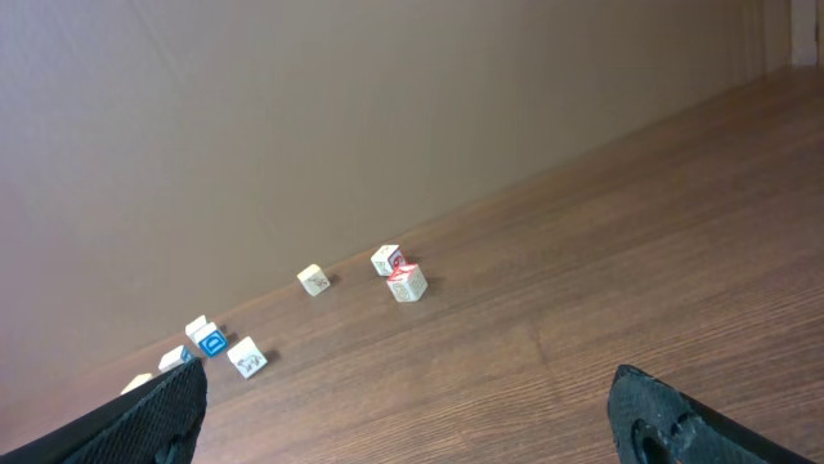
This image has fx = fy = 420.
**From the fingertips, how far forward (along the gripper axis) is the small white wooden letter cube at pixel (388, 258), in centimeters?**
39.1 cm

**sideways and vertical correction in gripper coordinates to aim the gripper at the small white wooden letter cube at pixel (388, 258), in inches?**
1.1 in to the left, then 7.0 in down

